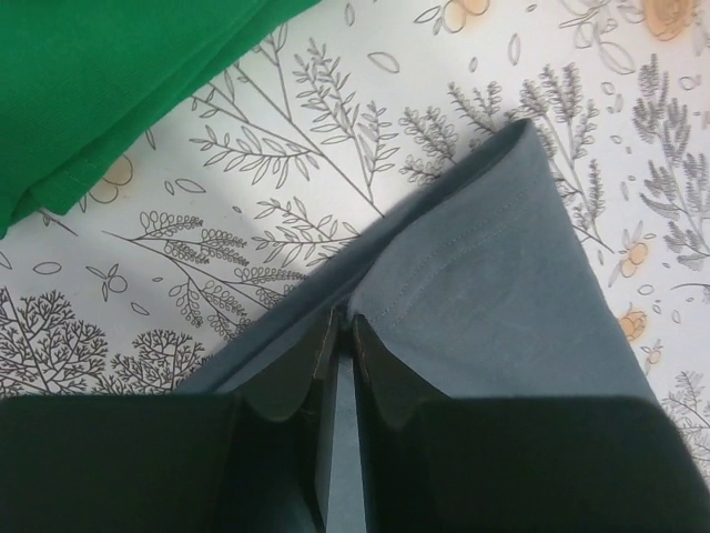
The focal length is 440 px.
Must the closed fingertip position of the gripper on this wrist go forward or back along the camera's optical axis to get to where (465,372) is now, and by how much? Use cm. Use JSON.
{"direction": "forward", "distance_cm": 2.8}

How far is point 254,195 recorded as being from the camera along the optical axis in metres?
0.145

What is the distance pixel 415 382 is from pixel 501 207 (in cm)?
10.2

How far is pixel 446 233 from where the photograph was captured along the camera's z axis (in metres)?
0.162

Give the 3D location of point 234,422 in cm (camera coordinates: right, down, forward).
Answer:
(-1.0, 1.4, 3.9)

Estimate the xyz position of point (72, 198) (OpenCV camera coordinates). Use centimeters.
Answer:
(-7.7, -2.0, 12.1)

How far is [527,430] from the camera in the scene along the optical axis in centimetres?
3.2

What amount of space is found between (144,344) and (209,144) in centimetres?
7.0

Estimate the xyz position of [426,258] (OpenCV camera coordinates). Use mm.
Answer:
(30, -5, 162)

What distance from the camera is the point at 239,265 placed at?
0.149 m

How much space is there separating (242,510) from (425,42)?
149 mm

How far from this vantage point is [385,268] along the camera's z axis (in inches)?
6.14

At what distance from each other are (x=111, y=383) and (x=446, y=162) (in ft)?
0.466

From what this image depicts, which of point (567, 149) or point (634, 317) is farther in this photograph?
point (634, 317)

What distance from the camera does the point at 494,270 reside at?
0.558ft

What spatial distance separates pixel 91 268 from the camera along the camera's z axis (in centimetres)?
13.6

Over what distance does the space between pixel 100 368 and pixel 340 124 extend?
115mm

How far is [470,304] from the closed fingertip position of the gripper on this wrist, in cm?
5.4

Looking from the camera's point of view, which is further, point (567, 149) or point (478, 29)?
point (567, 149)

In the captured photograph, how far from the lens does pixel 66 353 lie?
0.141m

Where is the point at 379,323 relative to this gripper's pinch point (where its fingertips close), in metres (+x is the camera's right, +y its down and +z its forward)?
(0.014, 0.002, 0.012)

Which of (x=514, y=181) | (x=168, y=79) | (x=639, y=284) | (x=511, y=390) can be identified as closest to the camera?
(x=168, y=79)

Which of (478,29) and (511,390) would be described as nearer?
(478,29)

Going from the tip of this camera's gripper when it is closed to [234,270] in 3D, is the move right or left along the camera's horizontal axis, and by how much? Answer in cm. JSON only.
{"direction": "left", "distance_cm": 3.7}

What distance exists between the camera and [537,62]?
0.161 metres

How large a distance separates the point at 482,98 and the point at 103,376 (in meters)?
0.165

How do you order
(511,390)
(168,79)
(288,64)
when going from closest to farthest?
(168,79) → (288,64) → (511,390)
